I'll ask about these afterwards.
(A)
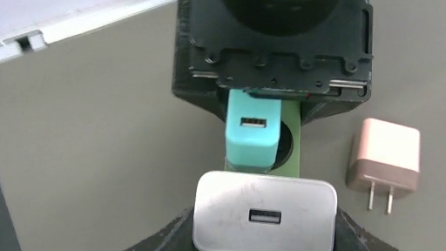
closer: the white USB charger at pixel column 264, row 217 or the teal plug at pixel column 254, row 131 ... white USB charger
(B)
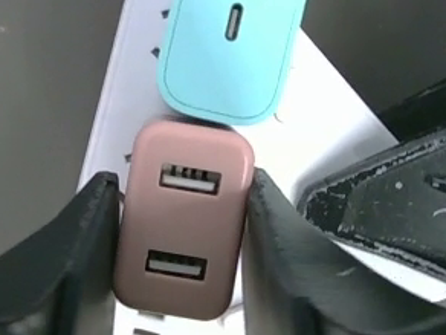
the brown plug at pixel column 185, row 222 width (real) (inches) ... 1.0
